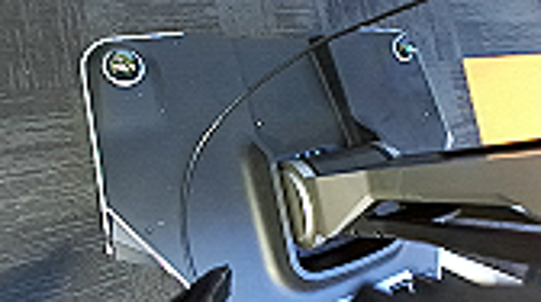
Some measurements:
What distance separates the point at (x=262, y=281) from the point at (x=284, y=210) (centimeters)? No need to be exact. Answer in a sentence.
The actual distance between the point at (x=262, y=281) and the point at (x=284, y=210) is close to 11 centimeters.
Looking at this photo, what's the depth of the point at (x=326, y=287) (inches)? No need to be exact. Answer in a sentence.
From where the picture was taken, the point at (x=326, y=287) is about 17 inches away.
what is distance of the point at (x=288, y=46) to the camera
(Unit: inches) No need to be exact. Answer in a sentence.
The point at (x=288, y=46) appears at a camera distance of 23 inches.
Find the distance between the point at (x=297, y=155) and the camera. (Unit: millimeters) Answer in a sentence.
The estimated depth of the point at (x=297, y=155) from the camera is 498 millimeters.
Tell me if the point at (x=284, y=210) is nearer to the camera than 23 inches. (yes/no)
Yes
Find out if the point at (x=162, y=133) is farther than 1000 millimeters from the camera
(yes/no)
No
